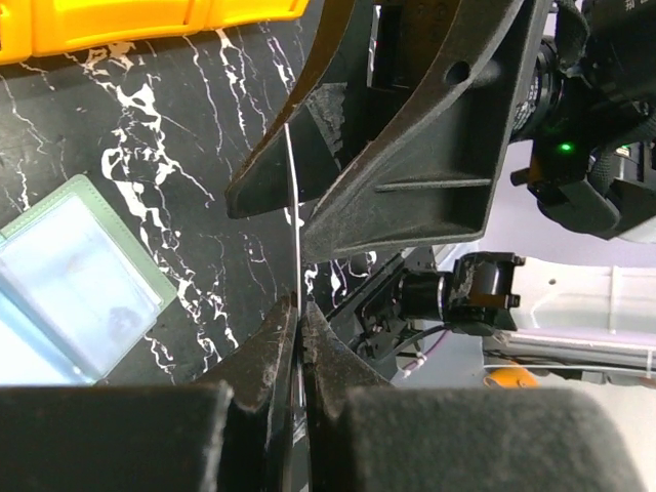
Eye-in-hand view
Along the viewing direction, how far away is the surface at (591, 115)?
Answer:
Roughly 24.0 cm.
I need to know: is the surface at (420, 396) nearer the camera than the surface at (417, 245) is?
Answer:
Yes.
what is distance of the surface at (575, 250) to the camera
Answer:
Roughly 70.7 cm.
For the surface at (29, 54) and the surface at (130, 233), whose distance to the camera is larger?
Answer:
The surface at (130, 233).
Next, the distance between the surface at (417, 245) and the surface at (575, 250).
Answer:
Roughly 63.8 cm.
In this image, is the surface at (411, 88) over 30 cm away from the camera?
Answer:
No.
How far does the surface at (29, 54) sit from the surface at (411, 88)?
Answer:
Roughly 19.2 cm.
